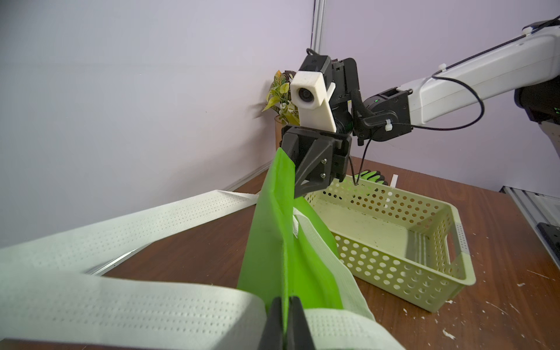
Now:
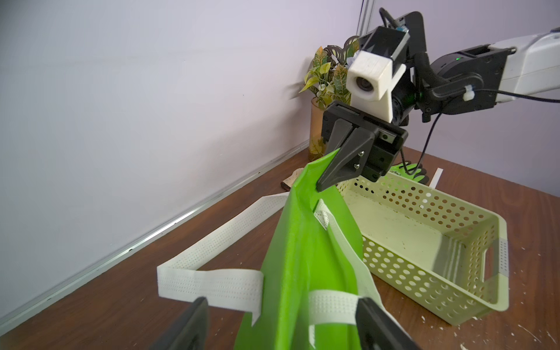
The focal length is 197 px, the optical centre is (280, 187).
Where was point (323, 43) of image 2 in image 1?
[281, 69]
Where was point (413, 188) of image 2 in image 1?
[376, 189]
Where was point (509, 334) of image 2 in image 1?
[481, 312]
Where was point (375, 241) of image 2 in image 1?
[349, 238]
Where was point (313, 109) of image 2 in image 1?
[276, 126]
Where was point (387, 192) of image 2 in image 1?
[353, 197]
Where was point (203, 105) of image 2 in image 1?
[163, 120]
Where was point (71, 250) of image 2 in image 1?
out of view
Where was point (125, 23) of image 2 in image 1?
[69, 29]
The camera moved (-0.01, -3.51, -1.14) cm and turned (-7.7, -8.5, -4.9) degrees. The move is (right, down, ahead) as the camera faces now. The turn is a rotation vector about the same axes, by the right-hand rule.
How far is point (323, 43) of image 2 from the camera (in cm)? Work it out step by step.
Match in image 1: (281, 69)
Lens distortion: small, but non-square pixels can throw off triangulation
Estimated depth ≈ 62.1 cm
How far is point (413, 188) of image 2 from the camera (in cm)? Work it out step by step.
Match in image 1: (376, 189)
Lens distortion: small
Without the rotation = (376, 189) rotated by (7.7, 8.5, 4.9) degrees = (417, 172)
Disparity in y = 172 − 188 = -16 px
Pixels from centre = 172 − 187 = -15 px
Depth = (focal length × move down − pixels from centre × move ahead) ÷ disparity = (197 × (-3.51) − (-15) × (-1.14)) ÷ (-16) = (-691.47 − 17.1) ÷ (-16) = -708.57 ÷ (-16) = 44.3 cm
